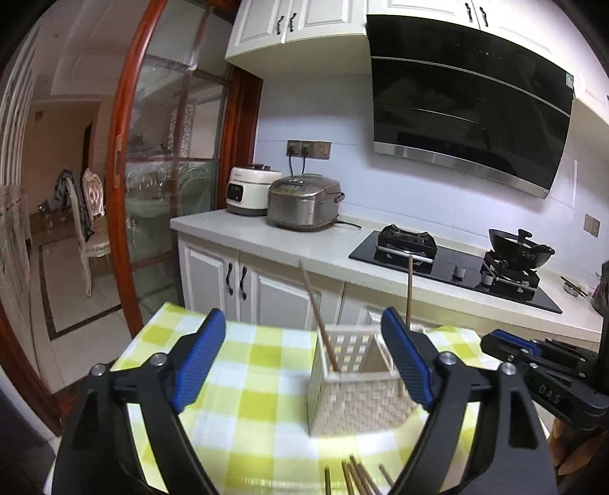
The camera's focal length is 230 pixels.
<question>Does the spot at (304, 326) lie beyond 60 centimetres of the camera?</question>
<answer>yes</answer>
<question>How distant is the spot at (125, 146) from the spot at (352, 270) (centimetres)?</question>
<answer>100 centimetres</answer>
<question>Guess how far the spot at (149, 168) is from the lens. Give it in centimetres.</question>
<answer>87 centimetres</answer>
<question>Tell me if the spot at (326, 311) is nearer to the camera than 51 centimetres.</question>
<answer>no</answer>
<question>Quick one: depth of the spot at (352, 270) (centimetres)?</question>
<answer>60 centimetres</answer>
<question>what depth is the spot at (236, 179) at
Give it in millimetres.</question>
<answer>1035 millimetres</answer>
